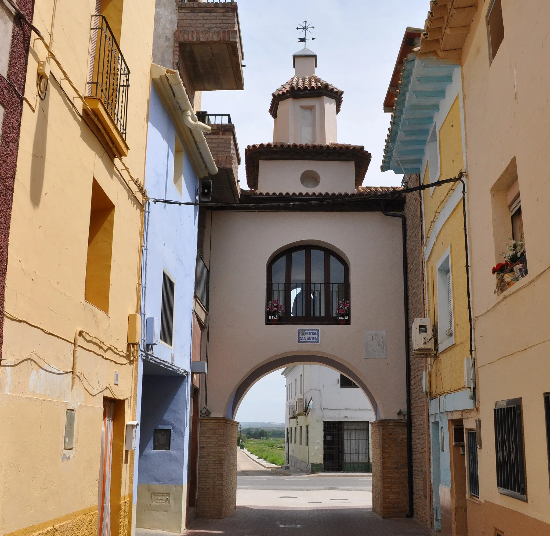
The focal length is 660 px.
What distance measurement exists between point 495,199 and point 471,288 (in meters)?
1.55

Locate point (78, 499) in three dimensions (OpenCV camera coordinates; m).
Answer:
(-2.04, 2.40, 6.87)

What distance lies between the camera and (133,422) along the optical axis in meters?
8.93

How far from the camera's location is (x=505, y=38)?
7.59m

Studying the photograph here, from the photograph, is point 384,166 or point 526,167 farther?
point 384,166

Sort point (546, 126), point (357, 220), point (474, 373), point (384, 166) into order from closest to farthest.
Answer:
point (546, 126) → point (474, 373) → point (384, 166) → point (357, 220)

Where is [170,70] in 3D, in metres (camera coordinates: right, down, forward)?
(-1.63, -3.08, 10.36)

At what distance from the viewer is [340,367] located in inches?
709

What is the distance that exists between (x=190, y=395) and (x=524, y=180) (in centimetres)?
843

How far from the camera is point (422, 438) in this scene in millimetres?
14125

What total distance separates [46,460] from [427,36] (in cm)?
745

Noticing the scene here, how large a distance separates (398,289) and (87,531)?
11.1 meters

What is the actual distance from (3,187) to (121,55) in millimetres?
3598

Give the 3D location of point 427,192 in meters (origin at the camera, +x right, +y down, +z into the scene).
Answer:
(3.05, -1.50, 13.23)

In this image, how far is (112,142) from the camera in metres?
7.75

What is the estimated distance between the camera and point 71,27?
22.0 feet

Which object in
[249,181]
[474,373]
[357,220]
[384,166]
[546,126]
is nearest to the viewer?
[546,126]

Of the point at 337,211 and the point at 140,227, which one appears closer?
the point at 140,227

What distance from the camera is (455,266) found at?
34.4 ft

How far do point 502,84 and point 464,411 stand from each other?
4.78 meters

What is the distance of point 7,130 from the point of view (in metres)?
5.22

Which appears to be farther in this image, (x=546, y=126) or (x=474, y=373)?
(x=474, y=373)

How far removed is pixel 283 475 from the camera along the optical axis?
3397 centimetres
